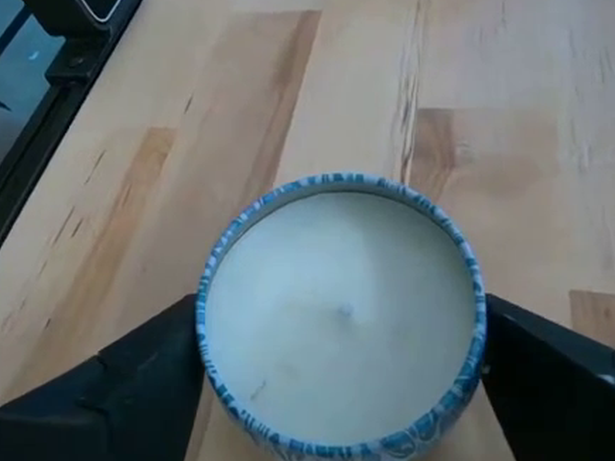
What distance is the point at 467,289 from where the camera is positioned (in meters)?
0.09

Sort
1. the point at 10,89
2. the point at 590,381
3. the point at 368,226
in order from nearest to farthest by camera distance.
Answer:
the point at 590,381, the point at 368,226, the point at 10,89

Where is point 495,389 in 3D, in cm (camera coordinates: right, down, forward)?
(3.9, 3.3, 9.4)

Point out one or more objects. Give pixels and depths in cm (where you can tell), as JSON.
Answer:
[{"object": "round wall", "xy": [214, 389]}, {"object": "blue-patterned tealight cup", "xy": [337, 318], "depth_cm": 9.7}]

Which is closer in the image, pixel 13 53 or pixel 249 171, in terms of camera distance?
pixel 249 171

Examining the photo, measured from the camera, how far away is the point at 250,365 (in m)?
0.09

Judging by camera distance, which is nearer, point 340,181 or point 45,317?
point 340,181

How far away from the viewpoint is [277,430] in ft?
0.28

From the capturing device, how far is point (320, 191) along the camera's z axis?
0.355ft

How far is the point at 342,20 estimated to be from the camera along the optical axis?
195mm

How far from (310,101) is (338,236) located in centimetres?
8.7

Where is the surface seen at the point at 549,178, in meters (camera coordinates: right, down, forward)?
(0.073, -0.016, 0.140)

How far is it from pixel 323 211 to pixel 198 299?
0.03m

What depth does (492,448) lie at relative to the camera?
4.18 inches

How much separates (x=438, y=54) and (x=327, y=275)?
0.12 m

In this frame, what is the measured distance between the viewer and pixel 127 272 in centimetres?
14.9

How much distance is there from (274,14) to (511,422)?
18.6cm

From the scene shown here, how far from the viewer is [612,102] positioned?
15.0 cm
